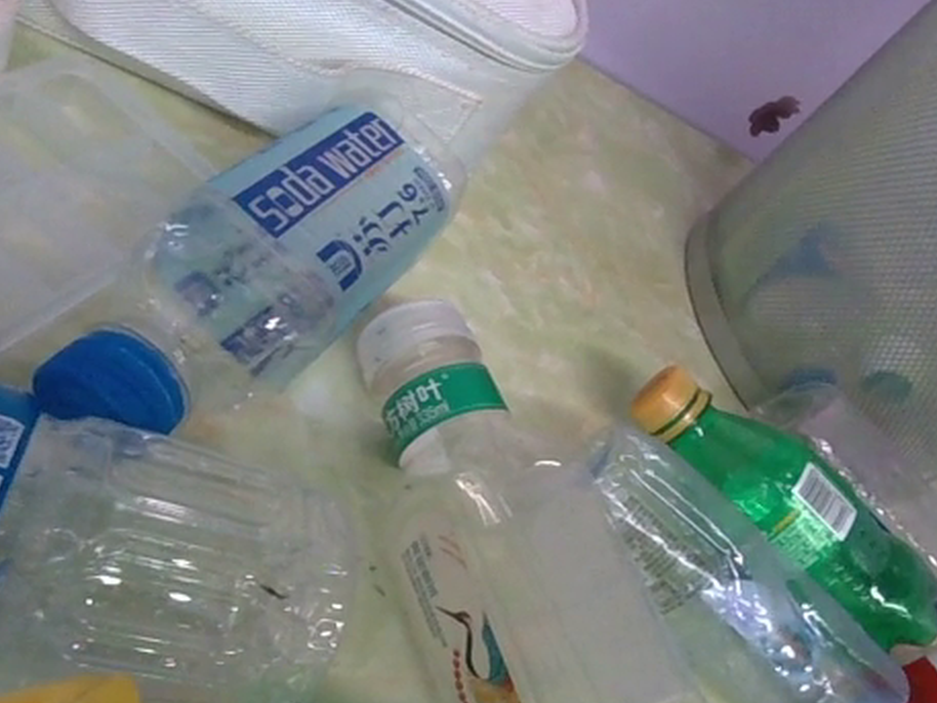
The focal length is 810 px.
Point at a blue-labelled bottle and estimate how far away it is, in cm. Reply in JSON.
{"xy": [261, 269], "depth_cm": 21.7}
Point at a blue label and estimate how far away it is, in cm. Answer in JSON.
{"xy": [339, 201], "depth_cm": 24.3}
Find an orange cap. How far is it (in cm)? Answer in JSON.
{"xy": [667, 406], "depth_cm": 32.9}
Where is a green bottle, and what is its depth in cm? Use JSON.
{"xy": [763, 468], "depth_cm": 32.7}
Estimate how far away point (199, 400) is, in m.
0.23
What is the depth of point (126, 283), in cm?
23.0
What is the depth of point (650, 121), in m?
0.54
